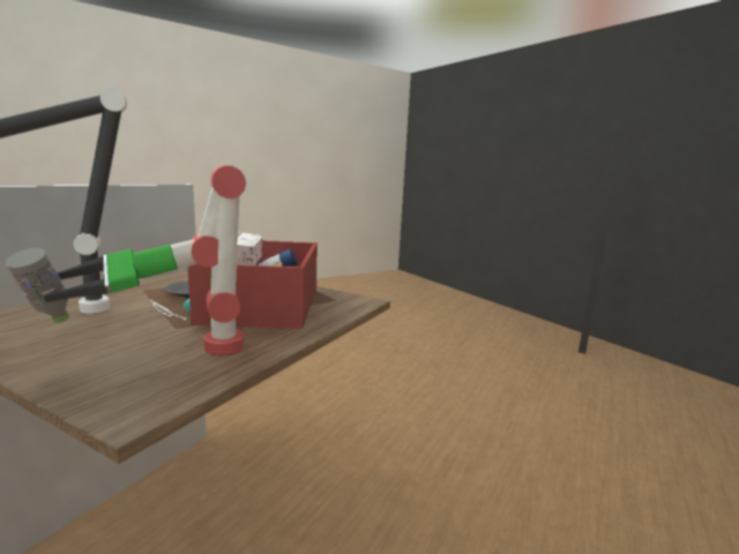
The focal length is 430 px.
For the log: distance between the spot at pixel (587, 507) and the bottle @ (38, 282)?
Answer: ~6.7 feet
Tell me the distance between the spot at pixel (243, 343) and the box @ (248, 248).
Answer: ~1.2 feet
Please tell me the depth of the spot at pixel (107, 305) as seen from the camera.
Answer: ~4.1 feet
Tell me if the box @ (248, 248) is beyond 9 feet from the camera. (Y/N)
Answer: N
